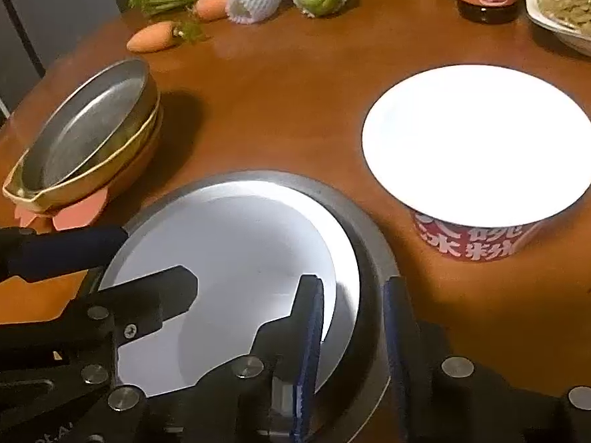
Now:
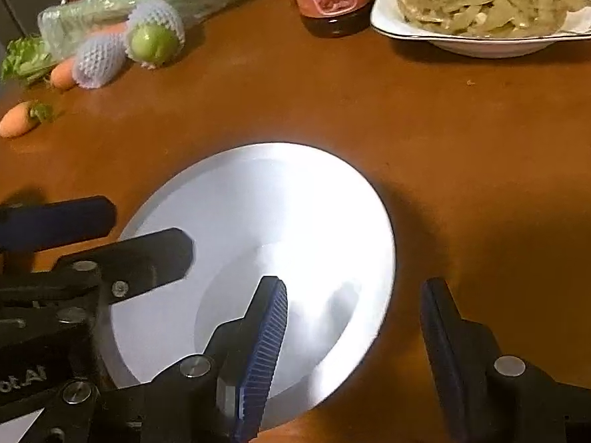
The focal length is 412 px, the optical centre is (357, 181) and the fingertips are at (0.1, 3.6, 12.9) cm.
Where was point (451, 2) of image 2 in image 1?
[578, 15]
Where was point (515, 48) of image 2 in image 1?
out of view
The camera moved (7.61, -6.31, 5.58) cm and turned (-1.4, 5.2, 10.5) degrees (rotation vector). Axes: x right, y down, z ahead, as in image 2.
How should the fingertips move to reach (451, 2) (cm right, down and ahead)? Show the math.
Same point in image 1: (578, 15)
Lens distortion: too large to triangulate
Depth ~ 28.2 cm
Right of the camera ~ 7.0 cm
Down from the camera ~ -13.4 cm
Offset = (right, down, depth) - fingertips = (7.0, -13.4, 28.2) - (0.1, 3.6, 12.9) = (6.9, -17.0, 15.3) cm
Between the fingers? no
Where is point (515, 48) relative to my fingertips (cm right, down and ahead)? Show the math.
Same point in image 1: out of view, so can't triangulate
Depth ~ 23.2 cm
Right of the camera ~ 9.8 cm
Down from the camera ~ -8.2 cm
Offset = (right, down, depth) - fingertips = (9.8, -8.2, 23.2) - (0.1, 3.6, 12.9) = (9.7, -11.8, 10.3) cm
Between the fingers? no
